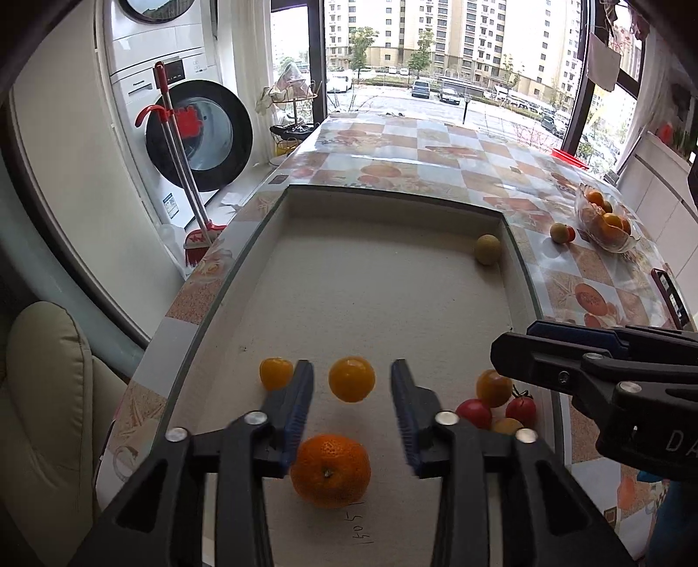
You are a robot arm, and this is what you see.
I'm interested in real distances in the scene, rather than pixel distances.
* **point (213, 278) distance from point (243, 307):** 2 inches.
* **point (243, 307) depth estimate:** 7 inches.
* **measured depth of point (370, 254):** 9 inches.
